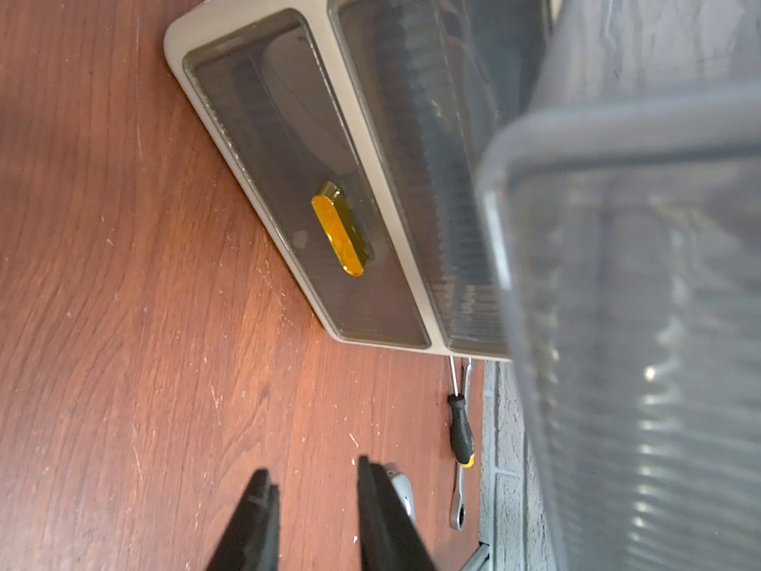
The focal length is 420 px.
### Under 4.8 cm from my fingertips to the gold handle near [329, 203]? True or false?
False.

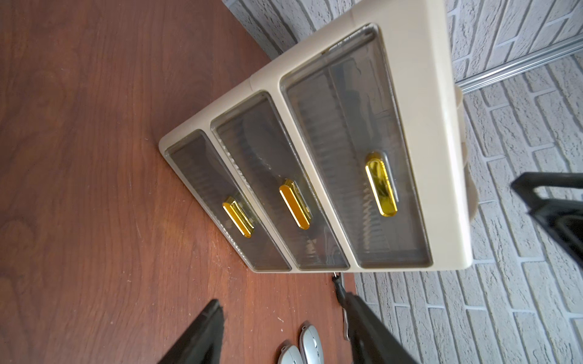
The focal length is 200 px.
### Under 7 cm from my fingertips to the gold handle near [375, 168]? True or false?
False.

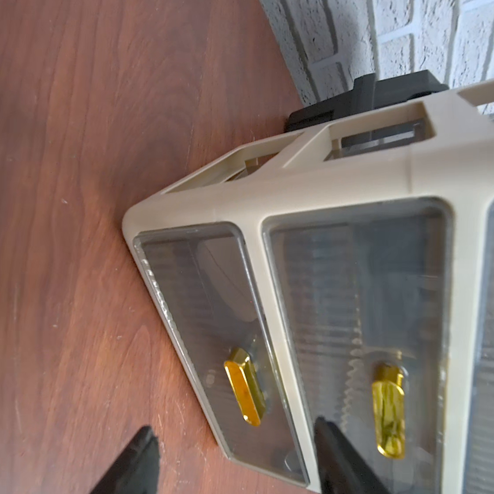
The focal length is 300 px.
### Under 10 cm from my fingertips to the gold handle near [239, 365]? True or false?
True.

